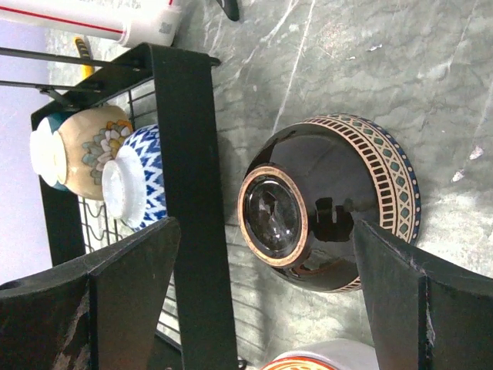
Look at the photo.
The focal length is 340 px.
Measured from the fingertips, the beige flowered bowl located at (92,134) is 244 mm away.
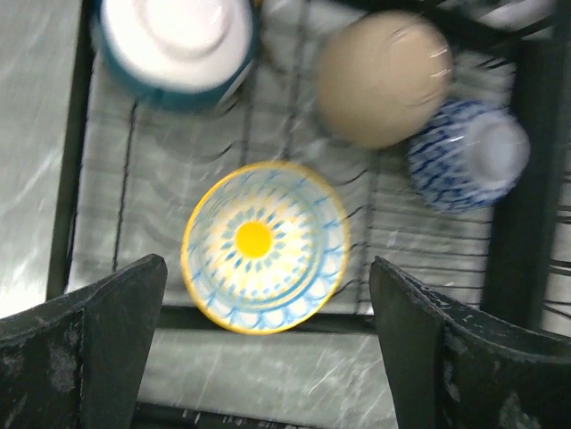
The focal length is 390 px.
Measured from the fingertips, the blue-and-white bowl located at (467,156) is 261 mm away.
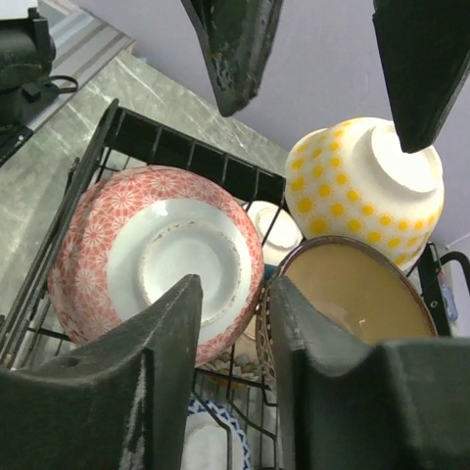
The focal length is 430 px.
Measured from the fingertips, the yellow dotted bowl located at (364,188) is 138 mm away.
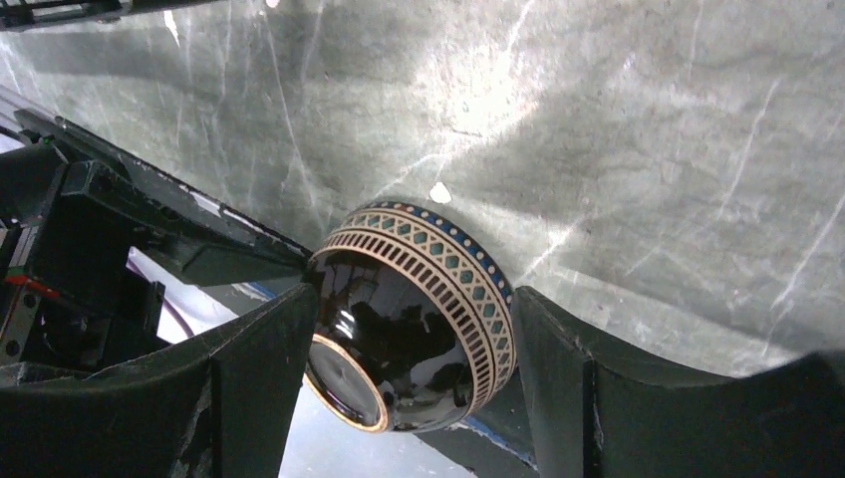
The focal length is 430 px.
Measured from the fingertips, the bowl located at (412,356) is 28 mm away.
